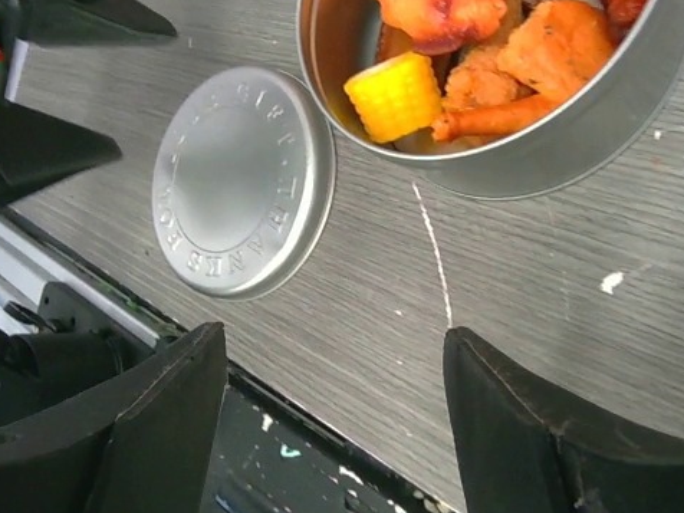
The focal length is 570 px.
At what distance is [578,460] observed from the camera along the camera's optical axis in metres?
0.066

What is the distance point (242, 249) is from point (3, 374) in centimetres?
13.5

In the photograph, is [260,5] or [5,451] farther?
[260,5]

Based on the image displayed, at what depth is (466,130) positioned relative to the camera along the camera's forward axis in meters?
0.195

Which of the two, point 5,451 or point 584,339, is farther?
point 584,339

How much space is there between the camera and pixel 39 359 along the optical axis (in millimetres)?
313

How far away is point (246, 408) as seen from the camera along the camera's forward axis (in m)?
0.312

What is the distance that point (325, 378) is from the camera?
28.5cm

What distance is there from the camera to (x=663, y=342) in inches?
7.97

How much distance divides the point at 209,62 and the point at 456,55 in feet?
0.617

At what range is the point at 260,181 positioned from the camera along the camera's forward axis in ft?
0.994

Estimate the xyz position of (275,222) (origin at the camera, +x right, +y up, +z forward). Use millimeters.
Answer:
(-35, 18, 295)

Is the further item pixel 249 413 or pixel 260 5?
pixel 260 5

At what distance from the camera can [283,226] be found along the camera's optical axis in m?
0.291

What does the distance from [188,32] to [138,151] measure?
0.285 feet

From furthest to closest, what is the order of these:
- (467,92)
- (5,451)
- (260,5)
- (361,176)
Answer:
(260,5), (361,176), (467,92), (5,451)

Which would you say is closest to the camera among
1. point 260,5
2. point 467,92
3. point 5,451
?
point 5,451

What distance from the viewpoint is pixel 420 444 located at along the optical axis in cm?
25.2

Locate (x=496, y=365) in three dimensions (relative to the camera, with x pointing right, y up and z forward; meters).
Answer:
(0.030, -0.021, 0.110)

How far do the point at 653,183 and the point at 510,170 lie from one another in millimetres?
57

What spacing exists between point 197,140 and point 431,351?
187mm

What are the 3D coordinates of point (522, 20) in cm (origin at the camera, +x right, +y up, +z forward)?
(6.9, 9.0, 21.6)

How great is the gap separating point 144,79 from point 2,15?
0.581 ft
